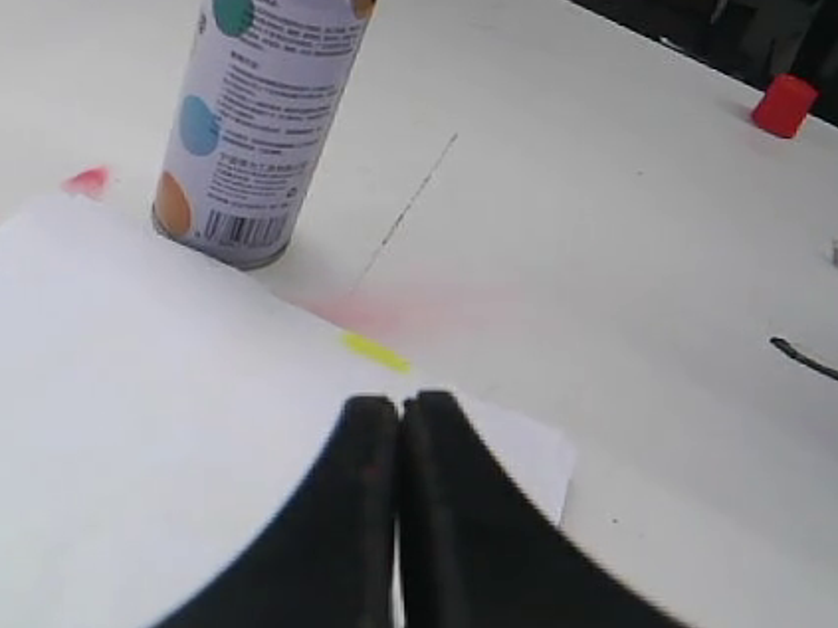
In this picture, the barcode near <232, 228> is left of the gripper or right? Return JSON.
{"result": "left"}
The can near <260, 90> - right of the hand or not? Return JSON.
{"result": false}
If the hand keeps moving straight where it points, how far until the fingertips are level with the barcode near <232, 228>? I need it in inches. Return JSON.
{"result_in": 10.4}
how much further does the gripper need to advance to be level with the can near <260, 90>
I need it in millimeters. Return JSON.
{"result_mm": 249}
